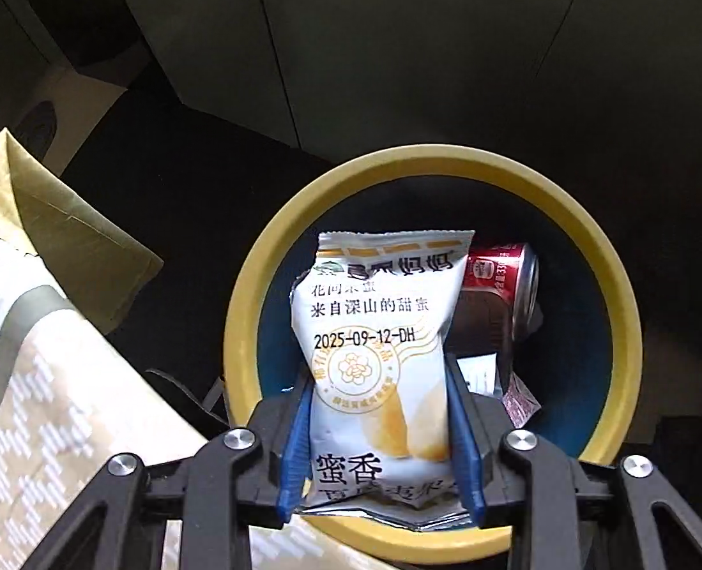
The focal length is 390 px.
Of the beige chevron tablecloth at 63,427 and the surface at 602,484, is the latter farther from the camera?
Nope

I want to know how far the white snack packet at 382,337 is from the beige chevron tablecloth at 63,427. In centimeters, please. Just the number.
15.8

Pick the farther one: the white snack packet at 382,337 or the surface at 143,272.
surface at 143,272

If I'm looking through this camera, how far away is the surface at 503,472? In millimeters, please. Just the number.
70

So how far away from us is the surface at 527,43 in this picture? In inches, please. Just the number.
13.4

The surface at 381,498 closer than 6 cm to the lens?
Nope

